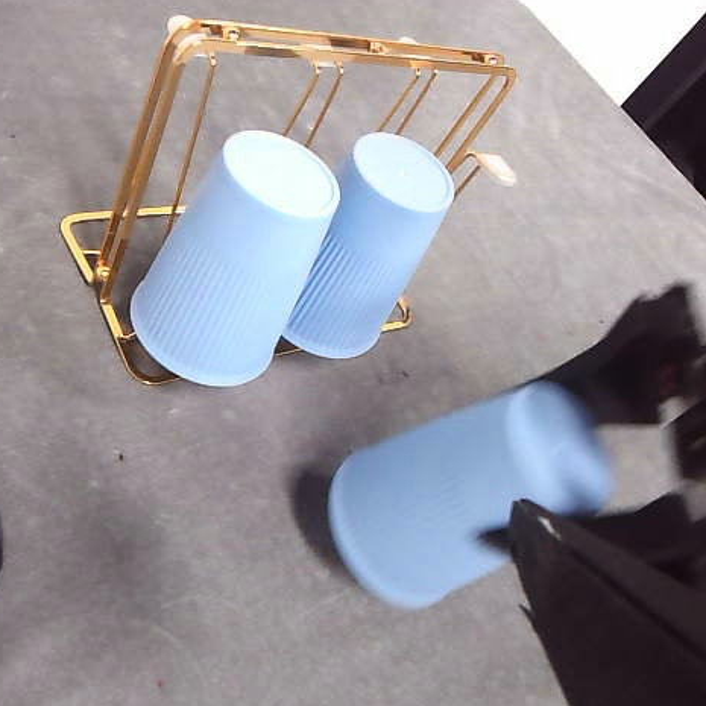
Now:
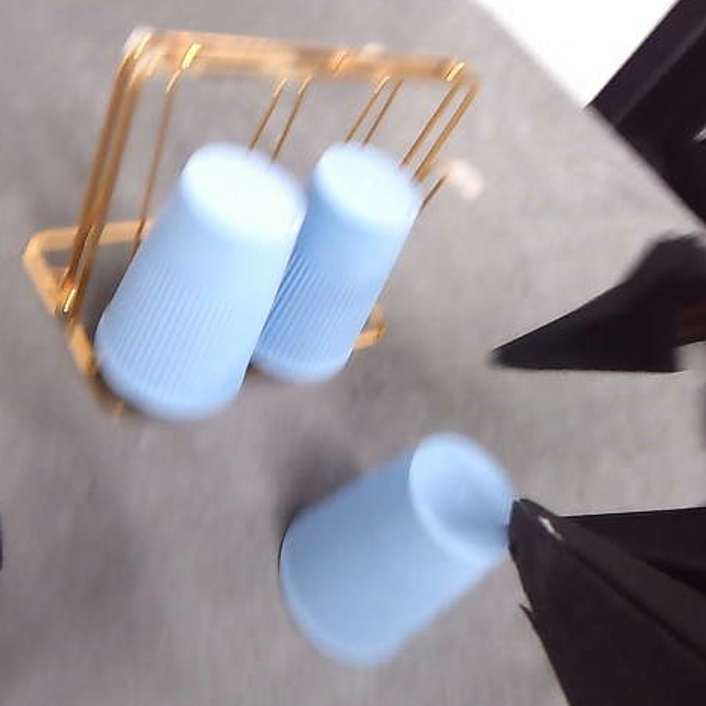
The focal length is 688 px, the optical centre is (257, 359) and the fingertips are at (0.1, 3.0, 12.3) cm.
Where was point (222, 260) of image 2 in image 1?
[258, 237]
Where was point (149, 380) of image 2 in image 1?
[181, 353]
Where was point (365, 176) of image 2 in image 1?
[398, 165]
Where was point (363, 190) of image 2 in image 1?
[396, 178]
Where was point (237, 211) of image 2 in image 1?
[275, 190]
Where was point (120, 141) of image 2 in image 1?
[161, 119]
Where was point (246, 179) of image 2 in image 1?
[283, 161]
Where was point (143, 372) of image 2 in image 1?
[175, 345]
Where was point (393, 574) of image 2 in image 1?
[433, 534]
